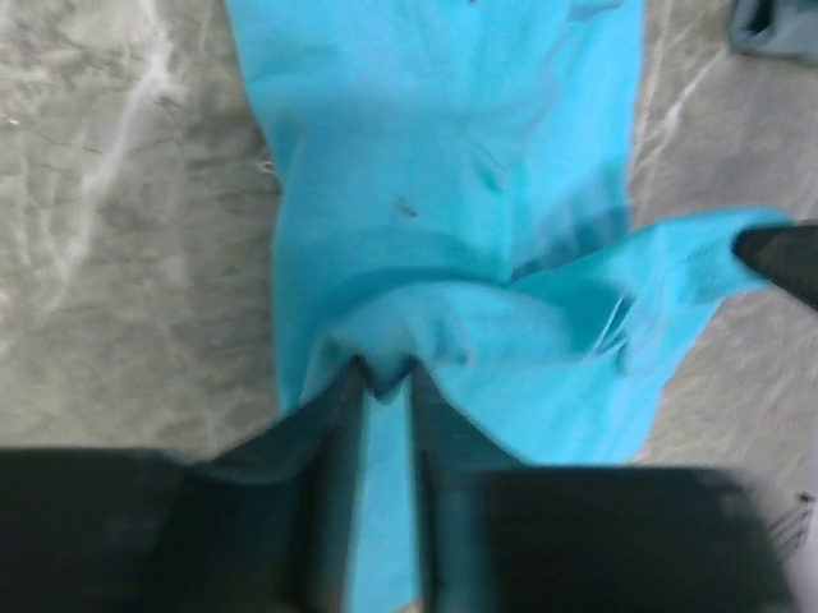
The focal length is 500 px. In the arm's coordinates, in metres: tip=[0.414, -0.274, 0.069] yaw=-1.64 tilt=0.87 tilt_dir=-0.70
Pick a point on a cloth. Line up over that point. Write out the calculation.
Cloth: at (447, 134)
Where the gripper would land: (380, 365)
Offset right in the picture ≈ 0.046 m
Offset up in the picture ≈ 0.072 m
Picture right, in the arm's axes = (cos(yaw), sin(yaw)) = (cos(-1.64), sin(-1.64)) = (-0.069, -0.998)
Picture up, in the arm's axes = (-sin(yaw), cos(yaw)) = (0.998, -0.069)
Move = offset right × picture right + offset up × picture up = 0.046 × (-0.069, -0.998) + 0.072 × (0.998, -0.069) = (0.069, -0.051) m
Target = tip + move = (0.414, -0.274) + (0.069, -0.051) = (0.483, -0.325) m
Length of the move = √(0.069² + (-0.051)²) = 0.086 m
Lined up before moving (within 0.02 m)? 0.086 ≥ 0.02, so no
